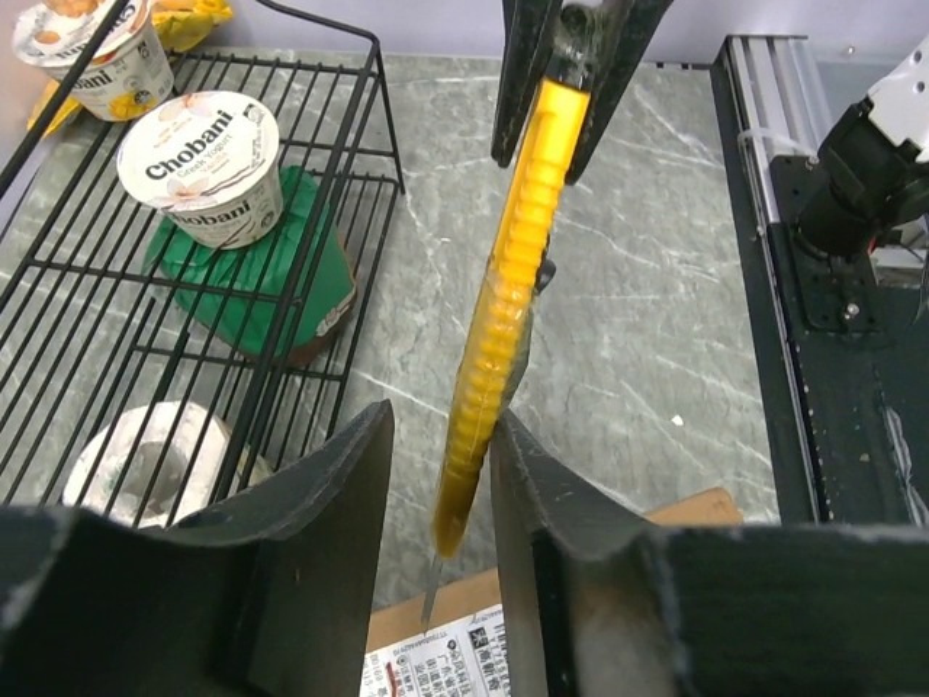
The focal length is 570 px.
If the picture loses rows of pixels from its top, does the Chobani cup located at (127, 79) outlast the green packet located at (324, 311)? no
Does a leftward nudge carry the Chobani cup away from the centre or toward the centre of the image? away from the centre
Viewed upside down, would the Chobani cup look higher in the photo than the green packet located at (324, 311)? no
If a hand at the photo's centre reaches for the white Chobani yoghurt pot located at (198, 160), does it go left or right? left
Hauling the Chobani cup over to the green packet located at (324, 311), which side of the Chobani cup is the leading side, right or left? right
